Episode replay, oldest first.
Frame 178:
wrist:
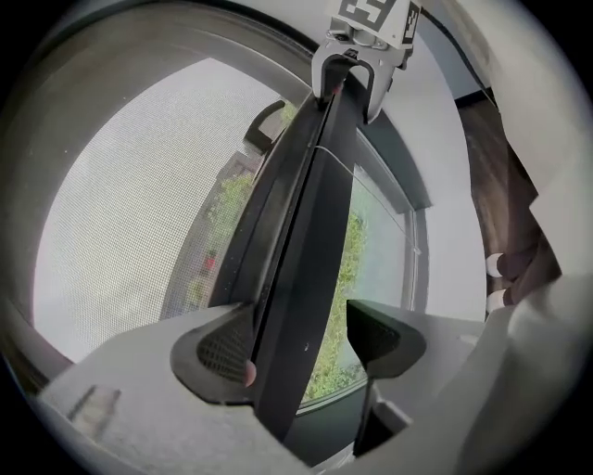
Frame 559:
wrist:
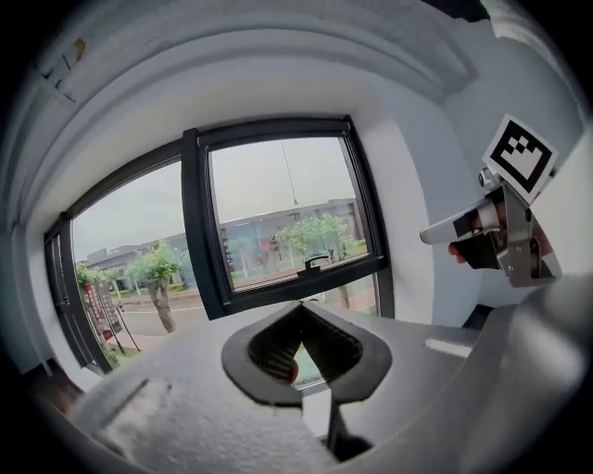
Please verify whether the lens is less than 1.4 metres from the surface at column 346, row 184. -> yes
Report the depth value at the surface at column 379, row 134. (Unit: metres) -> 0.551 metres
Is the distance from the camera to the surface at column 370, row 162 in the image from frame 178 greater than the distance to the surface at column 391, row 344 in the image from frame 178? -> yes
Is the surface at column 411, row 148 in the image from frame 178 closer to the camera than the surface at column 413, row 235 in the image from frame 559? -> yes
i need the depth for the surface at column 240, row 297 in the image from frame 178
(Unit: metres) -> 0.086 metres
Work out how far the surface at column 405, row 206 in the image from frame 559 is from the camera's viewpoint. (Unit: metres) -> 0.536 metres
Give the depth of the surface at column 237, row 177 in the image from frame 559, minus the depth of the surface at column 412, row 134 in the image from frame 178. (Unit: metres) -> 0.262 metres
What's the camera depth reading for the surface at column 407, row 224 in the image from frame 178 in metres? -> 0.749 metres
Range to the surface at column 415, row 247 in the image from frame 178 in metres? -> 0.691 metres
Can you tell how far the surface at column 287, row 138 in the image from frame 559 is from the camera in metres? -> 0.667 metres
